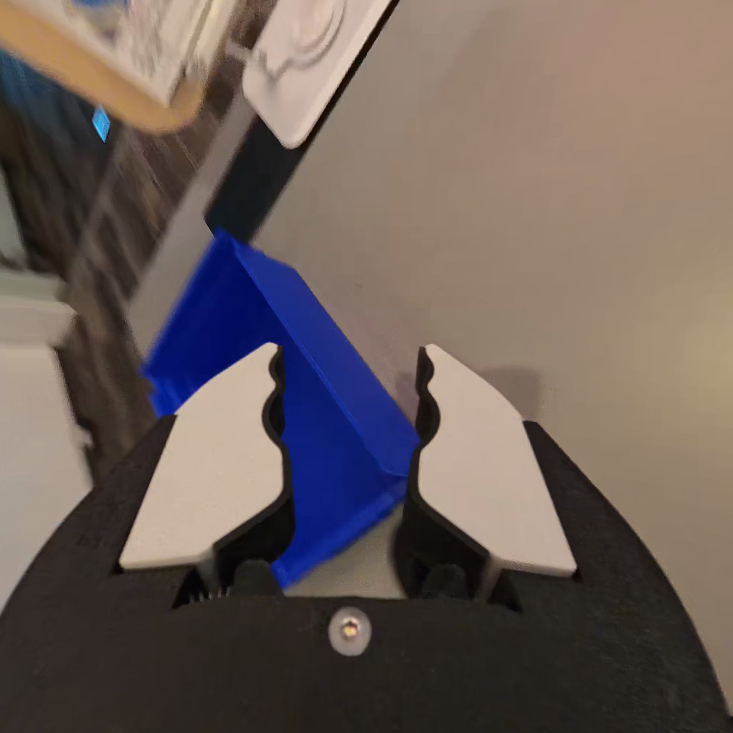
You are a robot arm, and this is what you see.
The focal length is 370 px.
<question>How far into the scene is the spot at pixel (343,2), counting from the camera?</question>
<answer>15.4 in, roughly.</answer>
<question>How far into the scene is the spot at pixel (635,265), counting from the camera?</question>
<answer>10.2 in, roughly.</answer>
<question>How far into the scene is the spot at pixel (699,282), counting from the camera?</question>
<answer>9.5 in, roughly.</answer>
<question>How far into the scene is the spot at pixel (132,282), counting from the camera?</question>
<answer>87.4 in, roughly.</answer>
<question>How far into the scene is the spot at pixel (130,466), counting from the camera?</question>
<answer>3.0 in, roughly.</answer>
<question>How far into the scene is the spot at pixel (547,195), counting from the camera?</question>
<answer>11.4 in, roughly.</answer>
